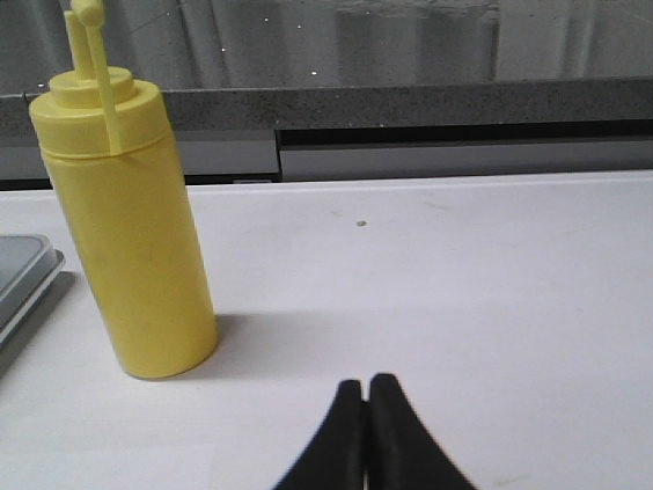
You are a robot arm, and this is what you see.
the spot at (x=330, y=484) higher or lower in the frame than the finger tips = lower
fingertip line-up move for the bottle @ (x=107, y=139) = 123 mm left, 32 mm up
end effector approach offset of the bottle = 168 mm
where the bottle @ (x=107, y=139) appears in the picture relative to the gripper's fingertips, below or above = above
